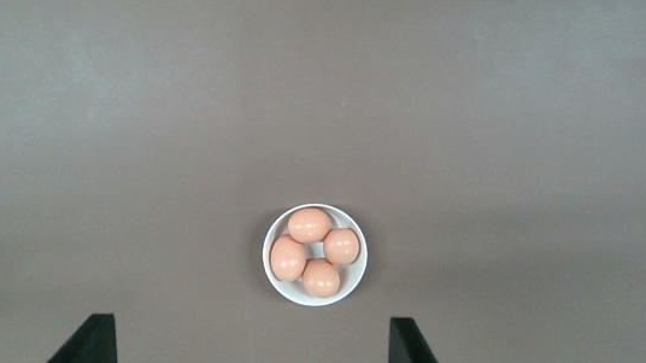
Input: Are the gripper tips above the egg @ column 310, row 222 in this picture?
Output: no
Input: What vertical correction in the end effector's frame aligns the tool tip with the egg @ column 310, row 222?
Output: 5.7 cm down
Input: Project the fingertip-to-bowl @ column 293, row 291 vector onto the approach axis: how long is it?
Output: 37.0 cm
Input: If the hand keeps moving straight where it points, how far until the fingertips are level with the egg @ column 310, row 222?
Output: 36.4 cm
